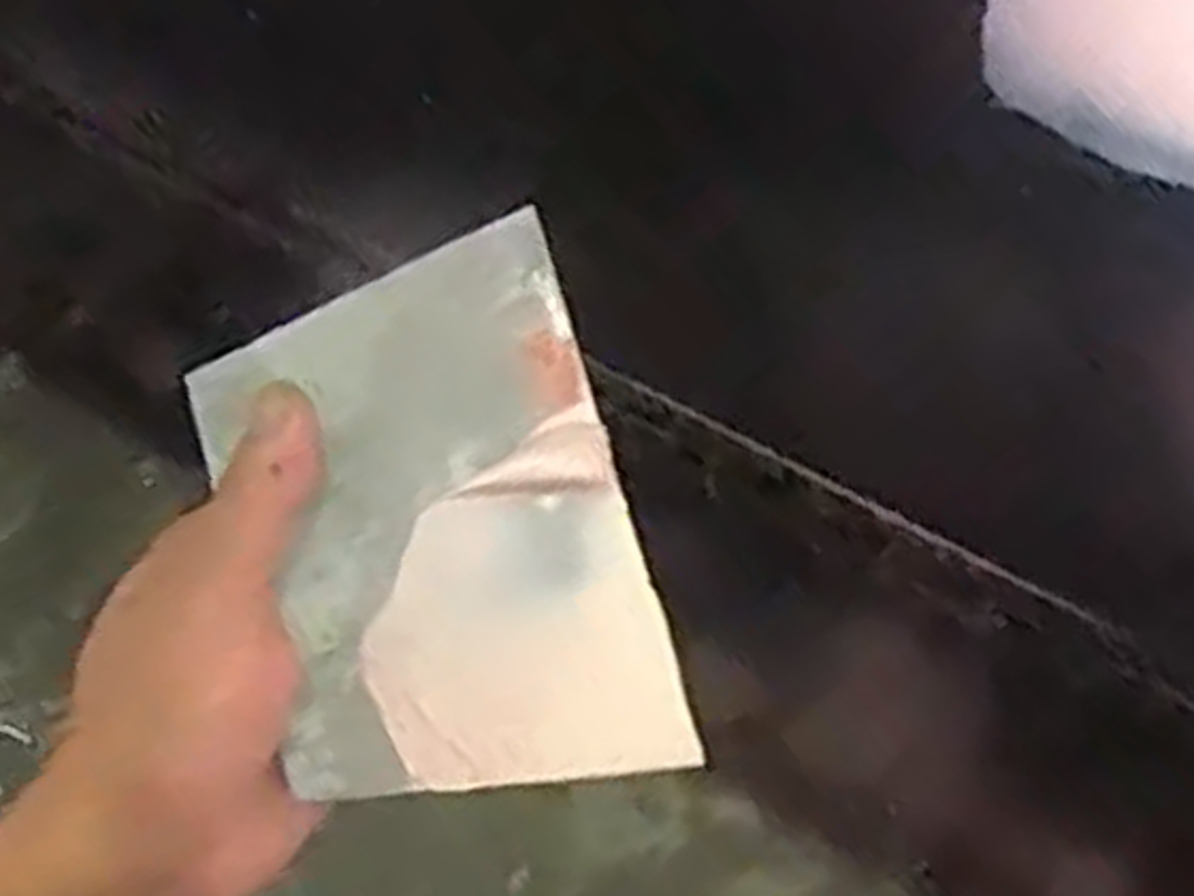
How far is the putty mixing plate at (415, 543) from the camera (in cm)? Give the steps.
Opposite edges: (418, 256), (565, 782)
Physical span ~ 13.7 cm
Apparent span = sqrt((565 - 418)**2 + (782 - 256)**2) = 546 px
Focal length ~ 1580 px
Distance = focal length * physical span / apparent span = 1580 * 13.7 / 546 = 39.6 cm
